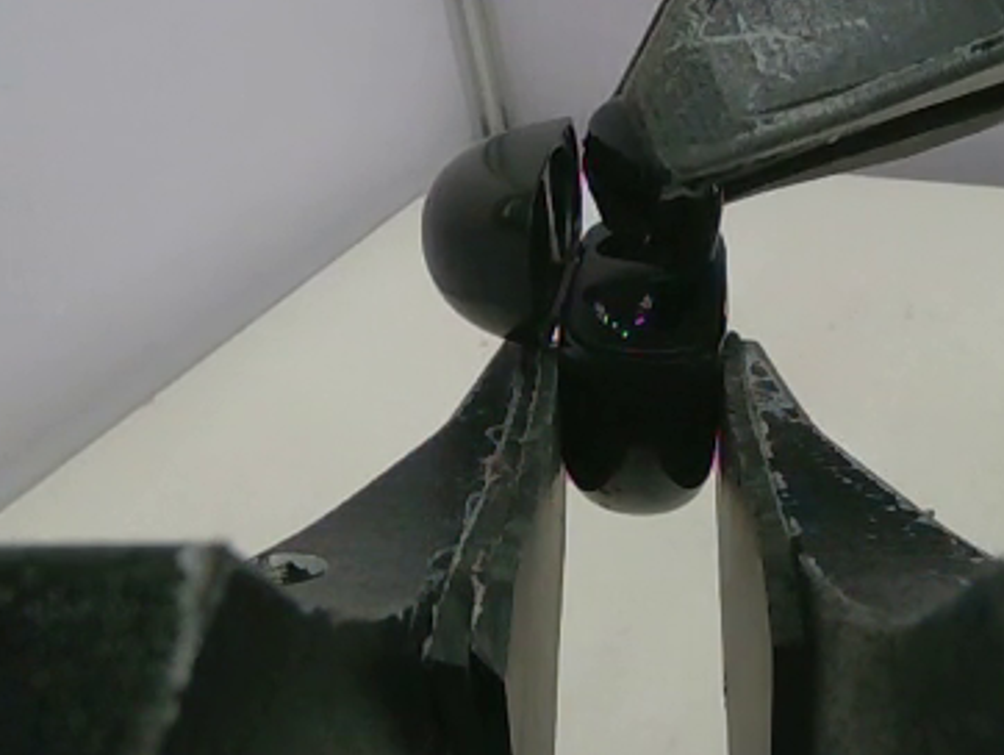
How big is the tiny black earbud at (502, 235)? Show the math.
Real size ≈ 2.5 cm
Edge pixels: (502, 134), (502, 334)
Size in pixels = 334 − 134 = 200 px
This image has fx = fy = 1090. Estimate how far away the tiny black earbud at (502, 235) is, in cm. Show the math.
Distance from the camera = focal length × real size ÷ size in pixels = 1090 × 2.5 ÷ 200 = 13.6 cm
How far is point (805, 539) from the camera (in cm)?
8.1
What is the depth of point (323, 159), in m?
0.86
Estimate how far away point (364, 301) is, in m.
0.78
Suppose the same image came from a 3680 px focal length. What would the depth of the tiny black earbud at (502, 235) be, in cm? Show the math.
Distance from the camera = focal length × real size ÷ size in pixels = 3680 × 2.5 ÷ 200 = 46.0 cm
